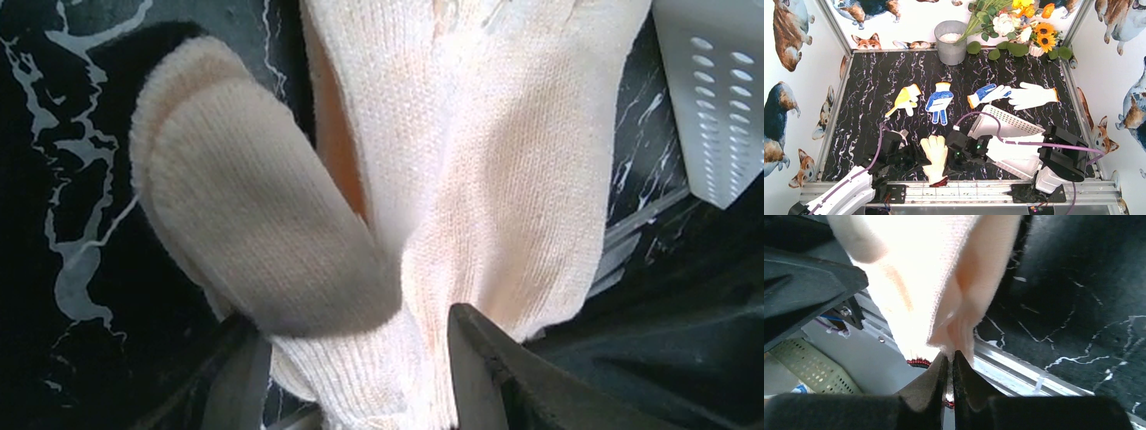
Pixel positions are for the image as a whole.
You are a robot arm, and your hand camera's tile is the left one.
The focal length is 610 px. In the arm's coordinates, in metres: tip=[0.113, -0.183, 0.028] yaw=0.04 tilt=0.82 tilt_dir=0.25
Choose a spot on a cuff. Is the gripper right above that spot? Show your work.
Cuff: pixel (373, 387)
Going straight down, the gripper lands at: (358, 313)
Error right in the picture ≈ -0.005 m (measured parallel to the ground, though from here the point appears right of the landing spot)
Error up in the picture ≈ -0.017 m
Picture right, in the arm's axes = (cos(yaw), sin(yaw)) = (cos(0.04), sin(0.04)) = (0.999, 0.040)
Picture up, in the arm's axes = (-sin(yaw), cos(yaw)) = (-0.040, 0.999)
Move = error right × picture right + error up × picture up = -0.005 × (0.999, 0.040) + (-0.017) × (-0.040, 0.999) = (-0.004, -0.017) m
Goal = tip + move = (0.113, -0.183) + (-0.004, -0.017) = (0.109, -0.200) m
Distance to move = √((-0.004)² + (-0.017)²) = 0.017 m
Lined up (within 0.02 m)? 0.017 < 0.02, so yes
